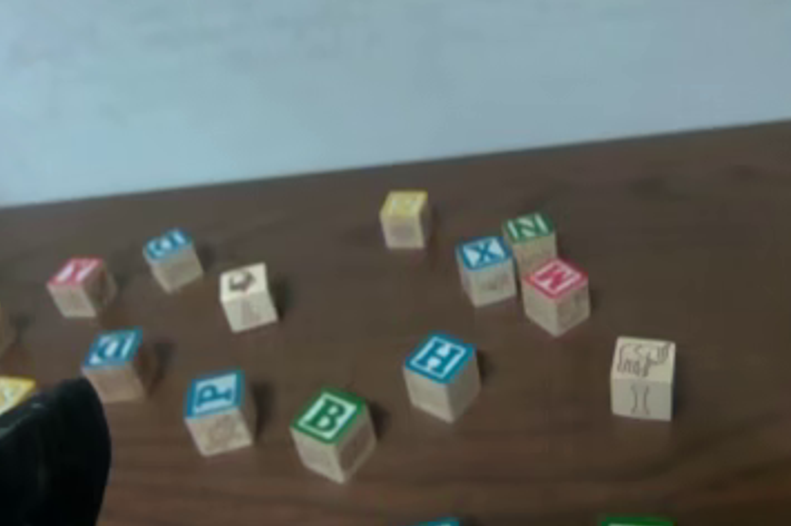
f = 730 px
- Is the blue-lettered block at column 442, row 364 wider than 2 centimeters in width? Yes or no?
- Yes
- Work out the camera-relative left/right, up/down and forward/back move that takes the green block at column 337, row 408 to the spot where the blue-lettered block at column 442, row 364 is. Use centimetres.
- Right 5.4 centimeters, then up 1.9 centimeters, then forward 1.6 centimeters
